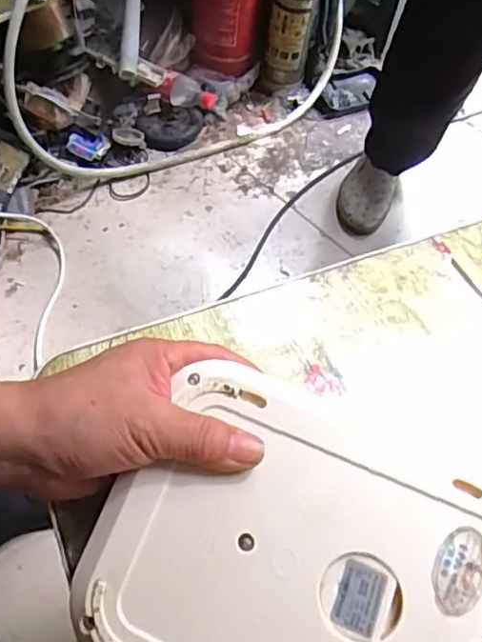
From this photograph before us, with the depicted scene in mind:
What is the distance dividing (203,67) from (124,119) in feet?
0.682

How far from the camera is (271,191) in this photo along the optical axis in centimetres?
113.7

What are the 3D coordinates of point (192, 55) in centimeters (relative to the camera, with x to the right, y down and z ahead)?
(-10.3, -56.9, 123.8)

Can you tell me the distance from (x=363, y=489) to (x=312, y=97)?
1097 mm

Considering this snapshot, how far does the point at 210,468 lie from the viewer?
31.7cm

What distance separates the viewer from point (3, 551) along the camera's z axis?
2.537 feet

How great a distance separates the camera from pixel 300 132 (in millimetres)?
1227

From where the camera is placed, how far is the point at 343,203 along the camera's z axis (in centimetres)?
111.7

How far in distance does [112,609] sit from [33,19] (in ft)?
3.085

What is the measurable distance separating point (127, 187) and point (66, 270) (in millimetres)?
216

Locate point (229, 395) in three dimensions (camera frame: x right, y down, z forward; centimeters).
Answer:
(-0.7, 4.1, 33.2)

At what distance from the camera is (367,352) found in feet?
1.425

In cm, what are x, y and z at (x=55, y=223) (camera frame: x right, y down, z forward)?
(-33.4, -17.6, 104.7)

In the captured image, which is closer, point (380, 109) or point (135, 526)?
point (135, 526)

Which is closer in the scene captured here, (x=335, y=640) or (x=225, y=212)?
(x=335, y=640)

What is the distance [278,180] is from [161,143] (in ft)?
0.812

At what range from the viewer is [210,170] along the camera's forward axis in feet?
3.752

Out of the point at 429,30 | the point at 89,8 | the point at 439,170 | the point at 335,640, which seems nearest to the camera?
the point at 335,640

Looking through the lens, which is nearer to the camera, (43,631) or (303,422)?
(303,422)

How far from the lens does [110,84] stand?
1.111 metres

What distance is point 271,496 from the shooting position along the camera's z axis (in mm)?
319

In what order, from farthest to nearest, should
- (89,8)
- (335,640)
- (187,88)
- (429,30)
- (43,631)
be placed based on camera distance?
(187,88)
(89,8)
(429,30)
(43,631)
(335,640)

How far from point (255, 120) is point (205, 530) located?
3.511ft
